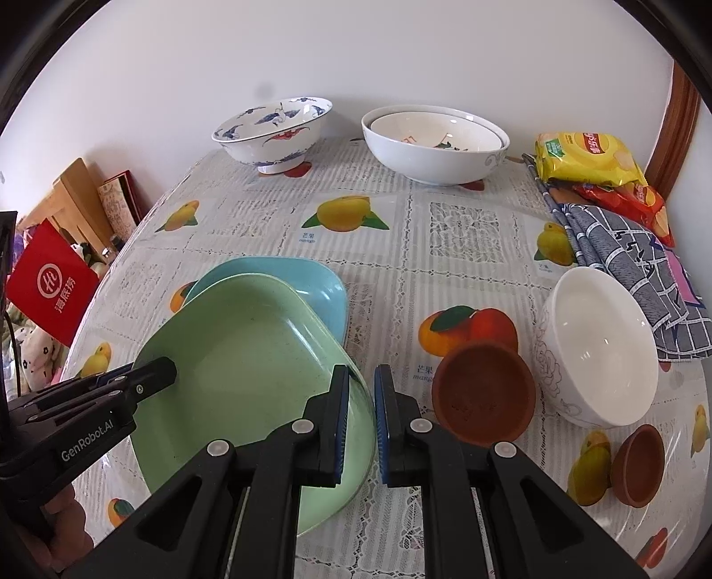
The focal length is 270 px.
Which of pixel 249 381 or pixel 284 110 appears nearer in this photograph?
pixel 249 381

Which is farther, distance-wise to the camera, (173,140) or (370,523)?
(173,140)

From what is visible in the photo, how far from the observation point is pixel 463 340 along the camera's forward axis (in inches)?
7.92

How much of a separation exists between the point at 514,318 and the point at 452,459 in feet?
0.601

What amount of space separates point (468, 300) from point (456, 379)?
79mm

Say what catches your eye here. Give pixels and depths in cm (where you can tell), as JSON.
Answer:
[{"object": "blue plate", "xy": [312, 284], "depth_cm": 21.5}, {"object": "big white bowl", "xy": [433, 147]}, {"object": "crane-painted bowl", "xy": [271, 133], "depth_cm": 26.4}, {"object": "fruit-print table", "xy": [445, 209], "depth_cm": 27.8}, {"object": "clay bowl", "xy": [484, 392], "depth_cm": 16.8}]

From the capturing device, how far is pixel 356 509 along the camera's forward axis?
5.44 inches

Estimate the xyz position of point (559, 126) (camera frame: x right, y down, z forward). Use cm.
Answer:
(35.4, -31.8, 31.7)

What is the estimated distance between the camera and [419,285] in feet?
0.758

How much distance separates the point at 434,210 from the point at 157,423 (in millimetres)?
314

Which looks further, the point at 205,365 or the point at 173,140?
the point at 173,140

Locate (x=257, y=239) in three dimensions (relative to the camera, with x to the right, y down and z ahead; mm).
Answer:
(-112, -69, 274)

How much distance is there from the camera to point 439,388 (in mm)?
154

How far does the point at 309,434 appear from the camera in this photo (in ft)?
0.238

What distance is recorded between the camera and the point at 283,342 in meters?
0.157

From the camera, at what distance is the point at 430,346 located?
0.200 m

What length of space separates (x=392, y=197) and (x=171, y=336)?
0.837 ft

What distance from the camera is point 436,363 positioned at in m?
0.193
